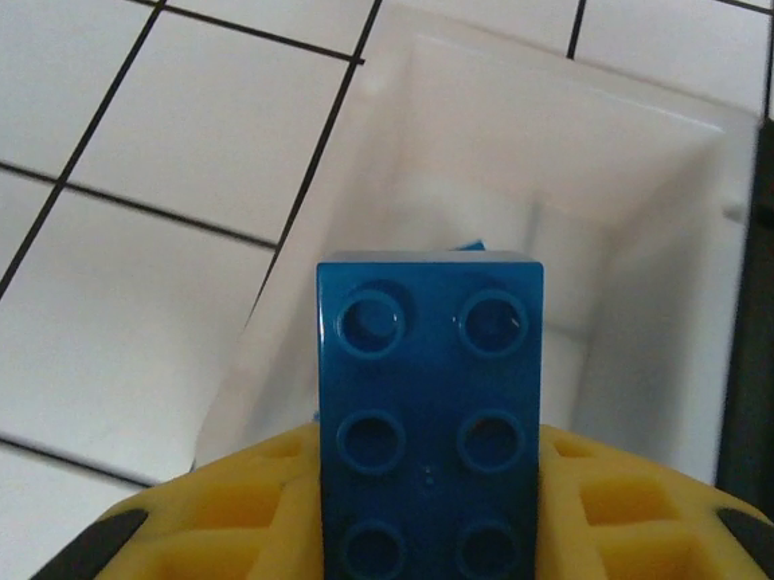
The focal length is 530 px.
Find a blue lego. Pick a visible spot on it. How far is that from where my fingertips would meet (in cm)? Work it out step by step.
Where the fingertips would meet: at (416, 454), depth ≈ 9.4 cm
Blue lego: at (430, 337), depth ≈ 7.3 cm
Ahead = object depth - fingertip depth = 7.3 - 9.4 = -2.1 cm
Right of the fingertips ≈ 0.2 cm
Down from the fingertips ≈ -2.4 cm
Distance = √(ahead² + right² + down²) = √((-2.1)² + 0.2² + (-2.4)²) = 3.2 cm
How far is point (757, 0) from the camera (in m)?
0.280
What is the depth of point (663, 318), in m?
0.167
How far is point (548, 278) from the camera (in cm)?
22.3
